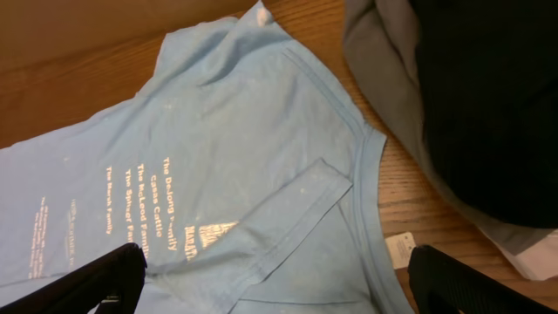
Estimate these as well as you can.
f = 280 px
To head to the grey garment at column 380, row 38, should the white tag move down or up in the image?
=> up
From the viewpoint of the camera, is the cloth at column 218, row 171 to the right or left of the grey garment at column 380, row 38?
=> left
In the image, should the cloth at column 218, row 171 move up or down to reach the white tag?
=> down
